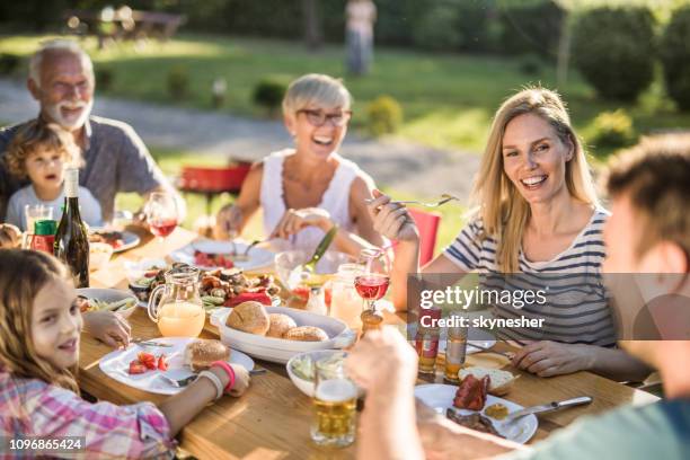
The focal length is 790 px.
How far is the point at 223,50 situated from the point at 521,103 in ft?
79.7

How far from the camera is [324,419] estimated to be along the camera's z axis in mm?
2012

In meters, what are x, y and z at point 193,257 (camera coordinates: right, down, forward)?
(-0.68, 0.12, 3.54)

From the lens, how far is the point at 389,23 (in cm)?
2909

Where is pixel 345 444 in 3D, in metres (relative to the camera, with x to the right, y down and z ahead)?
(0.00, 0.55, 2.02)

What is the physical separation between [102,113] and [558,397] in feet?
44.7

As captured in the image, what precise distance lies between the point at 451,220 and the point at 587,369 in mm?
5969

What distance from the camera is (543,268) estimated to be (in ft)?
10.5

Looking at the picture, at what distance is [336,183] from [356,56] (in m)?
17.9

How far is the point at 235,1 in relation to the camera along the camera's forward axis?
2998 cm

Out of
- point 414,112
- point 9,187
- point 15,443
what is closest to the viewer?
point 15,443

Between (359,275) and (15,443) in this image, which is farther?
(359,275)

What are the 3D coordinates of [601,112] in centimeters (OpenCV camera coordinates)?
(541, -249, 1672)

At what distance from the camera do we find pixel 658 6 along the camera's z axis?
688 inches

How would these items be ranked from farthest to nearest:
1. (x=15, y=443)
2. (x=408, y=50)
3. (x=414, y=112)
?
(x=408, y=50) → (x=414, y=112) → (x=15, y=443)

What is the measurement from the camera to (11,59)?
18688 mm

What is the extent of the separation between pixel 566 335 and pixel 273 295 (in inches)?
46.7

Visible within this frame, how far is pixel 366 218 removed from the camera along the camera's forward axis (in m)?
4.30

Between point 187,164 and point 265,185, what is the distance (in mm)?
6719

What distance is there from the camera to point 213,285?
3033mm

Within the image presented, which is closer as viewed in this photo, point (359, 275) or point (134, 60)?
point (359, 275)

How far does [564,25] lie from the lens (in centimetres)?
2145

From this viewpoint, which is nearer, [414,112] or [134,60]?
[414,112]
